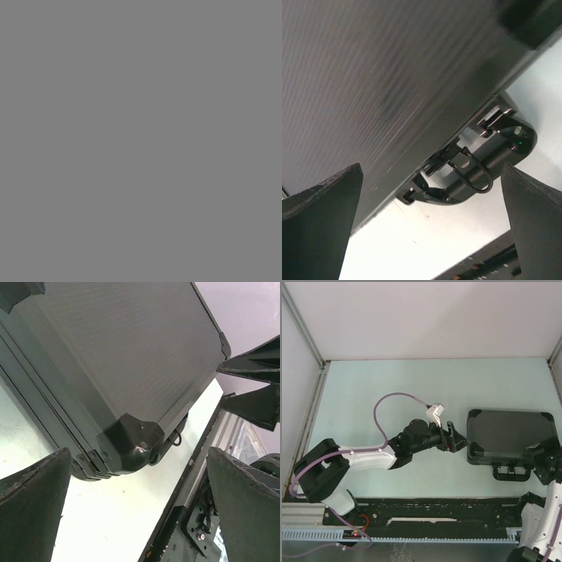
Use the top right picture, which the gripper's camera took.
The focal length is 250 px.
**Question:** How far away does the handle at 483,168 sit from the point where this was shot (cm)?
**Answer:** 23 centimetres

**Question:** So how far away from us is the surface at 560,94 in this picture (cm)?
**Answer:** 20 centimetres

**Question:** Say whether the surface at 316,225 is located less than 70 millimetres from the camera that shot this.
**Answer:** No

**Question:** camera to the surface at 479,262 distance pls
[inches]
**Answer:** 12 inches

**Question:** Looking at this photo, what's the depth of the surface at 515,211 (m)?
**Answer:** 0.12 metres

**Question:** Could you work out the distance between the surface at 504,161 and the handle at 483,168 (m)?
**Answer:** 0.02 metres

